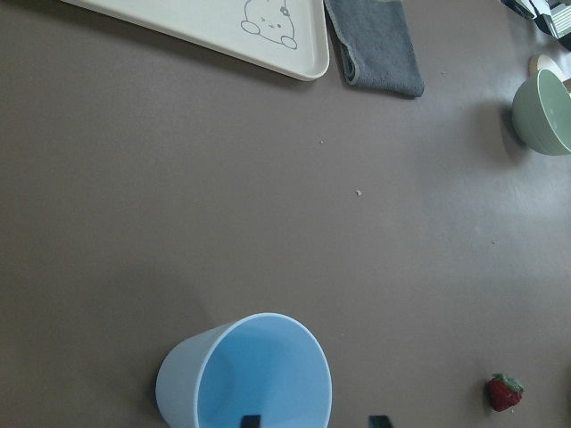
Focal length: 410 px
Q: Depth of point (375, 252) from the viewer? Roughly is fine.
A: 383 millimetres.
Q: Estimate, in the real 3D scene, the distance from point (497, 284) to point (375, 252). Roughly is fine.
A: 203 millimetres.
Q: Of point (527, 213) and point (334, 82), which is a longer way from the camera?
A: Point (527, 213).
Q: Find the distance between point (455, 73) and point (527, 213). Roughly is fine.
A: 219 millimetres.
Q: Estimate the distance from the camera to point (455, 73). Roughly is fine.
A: 558 millimetres.
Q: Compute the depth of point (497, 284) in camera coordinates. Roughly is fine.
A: 488 millimetres.
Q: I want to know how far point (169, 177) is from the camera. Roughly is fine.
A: 284 millimetres.
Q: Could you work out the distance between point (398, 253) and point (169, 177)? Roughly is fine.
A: 230 millimetres.
